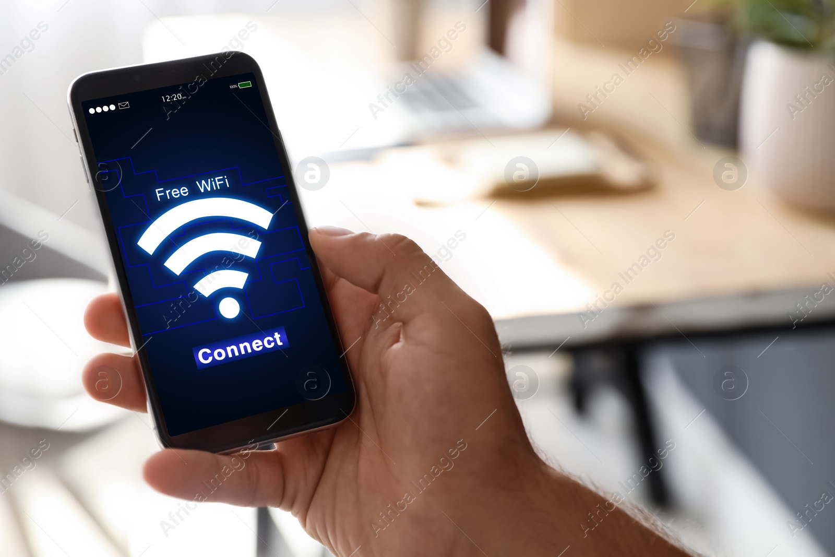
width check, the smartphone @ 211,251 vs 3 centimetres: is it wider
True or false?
true

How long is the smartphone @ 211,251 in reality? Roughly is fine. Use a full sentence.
Physically, the smartphone @ 211,251 is about 15 centimetres in length.

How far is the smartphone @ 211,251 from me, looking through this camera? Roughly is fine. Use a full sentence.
Relative to the camera, the smartphone @ 211,251 sits at a depth of 37 centimetres.

